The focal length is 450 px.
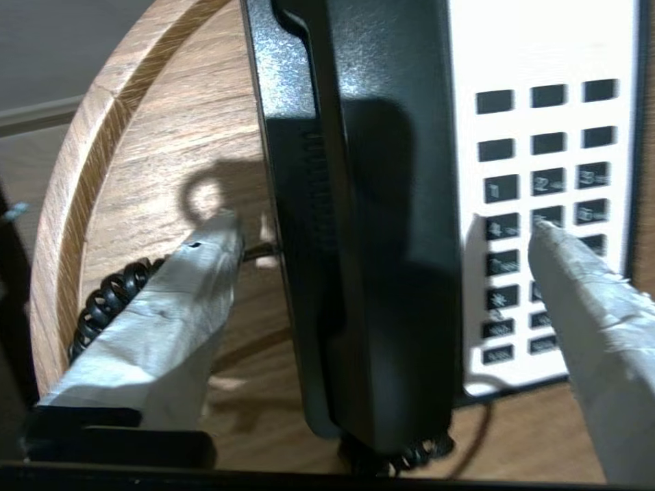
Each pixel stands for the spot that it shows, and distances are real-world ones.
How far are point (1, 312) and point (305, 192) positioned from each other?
752 millimetres

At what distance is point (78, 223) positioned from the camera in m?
0.19

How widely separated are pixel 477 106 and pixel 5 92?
2.049 feet

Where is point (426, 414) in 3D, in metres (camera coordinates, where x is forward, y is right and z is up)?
(0.155, 0.036, -0.061)

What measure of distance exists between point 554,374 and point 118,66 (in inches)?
9.14

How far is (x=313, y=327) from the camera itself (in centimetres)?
16.6

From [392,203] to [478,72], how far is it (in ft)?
0.22

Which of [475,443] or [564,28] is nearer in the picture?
[564,28]

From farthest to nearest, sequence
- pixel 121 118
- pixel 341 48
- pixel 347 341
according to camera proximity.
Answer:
pixel 121 118, pixel 347 341, pixel 341 48

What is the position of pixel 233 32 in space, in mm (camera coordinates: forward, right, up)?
(189, -39, 90)

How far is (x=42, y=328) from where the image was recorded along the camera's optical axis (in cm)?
18.7

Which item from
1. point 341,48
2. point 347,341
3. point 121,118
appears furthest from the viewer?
point 121,118

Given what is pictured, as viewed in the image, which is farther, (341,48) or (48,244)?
(48,244)

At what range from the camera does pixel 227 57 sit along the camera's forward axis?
7.54 inches

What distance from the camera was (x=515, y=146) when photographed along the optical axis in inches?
6.49

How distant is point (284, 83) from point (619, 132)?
0.436ft

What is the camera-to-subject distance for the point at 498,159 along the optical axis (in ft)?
0.54

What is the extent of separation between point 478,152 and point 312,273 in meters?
0.08

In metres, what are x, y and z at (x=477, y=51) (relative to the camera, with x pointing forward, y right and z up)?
(0.155, 0.054, 0.069)

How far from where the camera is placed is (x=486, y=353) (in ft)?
0.61

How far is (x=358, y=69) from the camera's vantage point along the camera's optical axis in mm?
118

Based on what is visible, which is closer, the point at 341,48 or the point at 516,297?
the point at 341,48

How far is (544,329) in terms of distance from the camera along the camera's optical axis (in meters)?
0.19
